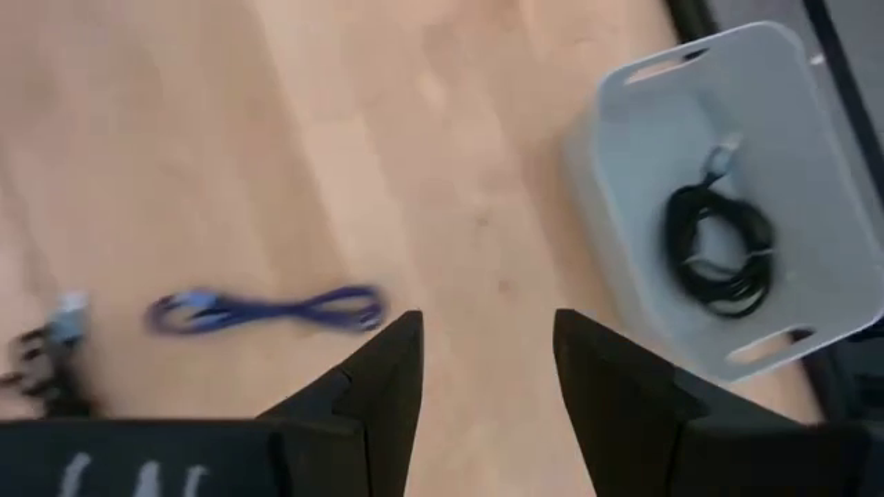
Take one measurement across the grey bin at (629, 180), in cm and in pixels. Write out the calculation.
True span ≈ 19.3 cm
Opposite edges: (664, 51), (785, 363)
Span in the image = √((785 - 664)² + (363 - 51)²) = 335 px
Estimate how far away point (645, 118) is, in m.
0.333
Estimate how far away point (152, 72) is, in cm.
30.4
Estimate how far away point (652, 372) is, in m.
0.072
